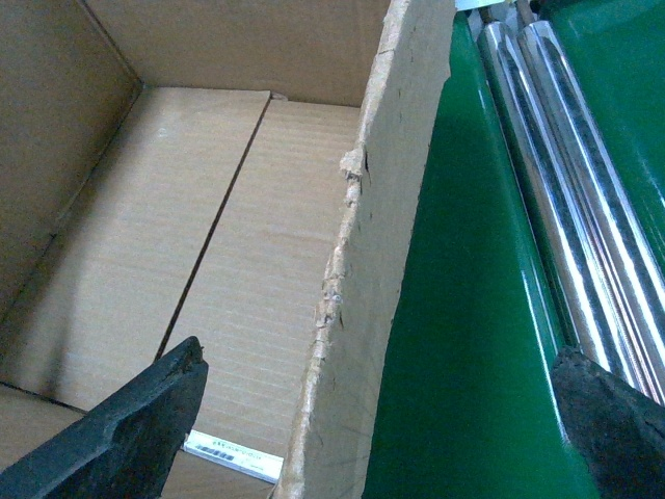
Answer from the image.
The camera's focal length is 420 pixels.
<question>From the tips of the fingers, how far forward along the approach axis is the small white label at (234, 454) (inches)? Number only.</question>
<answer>3.2</answer>
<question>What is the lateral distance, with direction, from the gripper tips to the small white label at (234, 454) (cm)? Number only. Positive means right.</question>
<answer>-7.5</answer>
